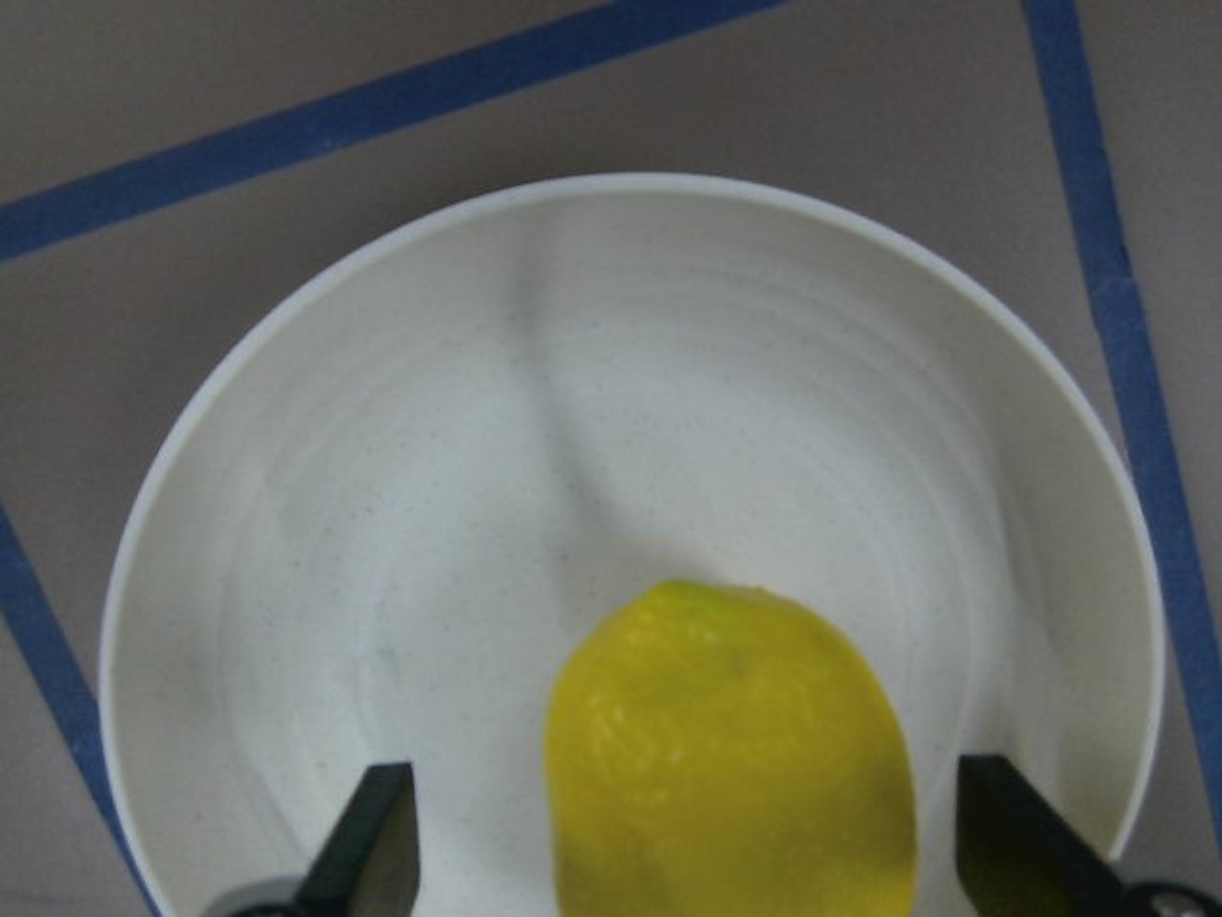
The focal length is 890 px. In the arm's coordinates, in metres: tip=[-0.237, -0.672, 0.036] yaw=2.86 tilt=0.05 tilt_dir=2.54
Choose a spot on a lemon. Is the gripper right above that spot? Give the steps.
Lemon: pixel (732, 782)
Where the gripper would land: (680, 780)
Offset right in the picture ≈ 0.006 m
Offset up in the picture ≈ 0.013 m
Picture right, in the arm's axes = (cos(yaw), sin(yaw)) = (cos(2.86), sin(2.86)) = (-0.961, 0.278)
Picture up, in the arm's axes = (-sin(yaw), cos(yaw)) = (-0.278, -0.961)
Move = offset right × picture right + offset up × picture up = 0.006 × (-0.961, 0.278) + 0.013 × (-0.278, -0.961) = (-0.009, -0.011) m
New position = tip + move = (-0.237, -0.672) + (-0.009, -0.011) = (-0.246, -0.683) m
Distance to move = √((-0.009)² + (-0.011)²) = 0.014 m
Lined up (within 0.02 m)? 0.014 < 0.02, so yes
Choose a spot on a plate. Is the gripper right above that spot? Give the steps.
Plate: pixel (575, 392)
Where the gripper would land: (680, 780)
Offset right in the picture ≈ -0.017 m
Offset up in the picture ≈ 0.070 m
Picture right, in the arm's axes = (cos(yaw), sin(yaw)) = (cos(2.86), sin(2.86)) = (-0.961, 0.278)
Picture up, in the arm's axes = (-sin(yaw), cos(yaw)) = (-0.278, -0.961)
Move = offset right × picture right + offset up × picture up = -0.017 × (-0.961, 0.278) + 0.070 × (-0.278, -0.961) = (-0.003, -0.072) m
New position = tip + move = (-0.237, -0.672) + (-0.003, -0.072) = (-0.240, -0.744) m
Distance to move = √((-0.003)² + (-0.072)²) = 0.072 m
Lined up (within 0.02 m)? 0.072 ≥ 0.02, so no
